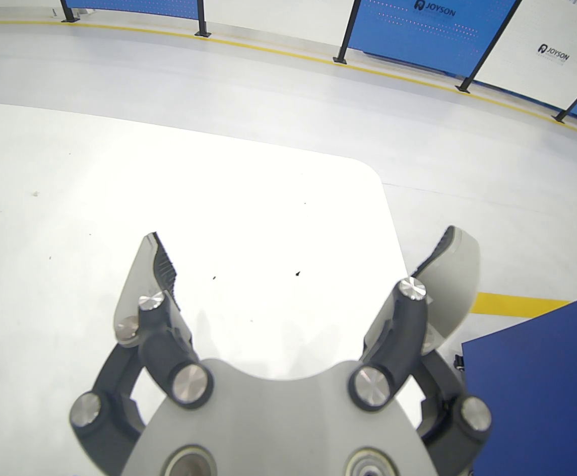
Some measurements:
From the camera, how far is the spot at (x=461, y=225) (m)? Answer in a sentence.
The depth is 1.30 m.
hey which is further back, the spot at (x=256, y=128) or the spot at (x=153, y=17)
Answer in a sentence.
I'd go with the spot at (x=153, y=17).
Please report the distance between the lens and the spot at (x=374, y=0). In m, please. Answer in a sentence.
It's 1.93 m away.
